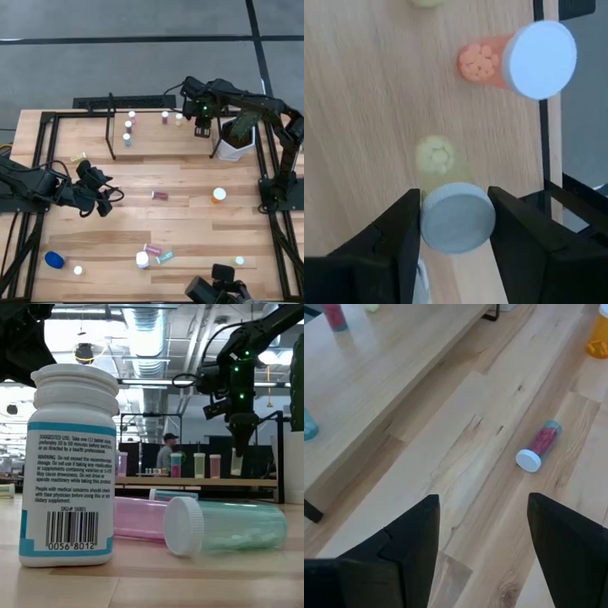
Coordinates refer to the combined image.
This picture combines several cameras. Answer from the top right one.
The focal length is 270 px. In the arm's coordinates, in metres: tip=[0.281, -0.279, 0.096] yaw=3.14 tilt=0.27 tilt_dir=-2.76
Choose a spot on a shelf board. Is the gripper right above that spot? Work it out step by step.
Shelf board: pixel (320, 127)
Where the gripper would land: (450, 199)
Error right in the image ≈ -0.053 m
Error up in the image ≈ 0.022 m
Image right, in the arm's axes = (cos(yaw), sin(yaw)) = (cos(3.14), sin(3.14)) = (-1.000, 0.002)
Image up, in the arm's axes = (-sin(yaw), cos(yaw)) = (-0.002, -1.000)
Move = error right * image right + error up * image up = -0.053 * (-1.000, 0.002) + 0.022 * (-0.002, -1.000) = (0.053, -0.022) m
Target = tip + move = (0.281, -0.279) + (0.053, -0.022) = (0.334, -0.301) m
Length of the move = sqrt(0.053^2 + (-0.022)^2) = 0.057 m
Lined up (within 0.02 m)? 0.057 >= 0.02, so no
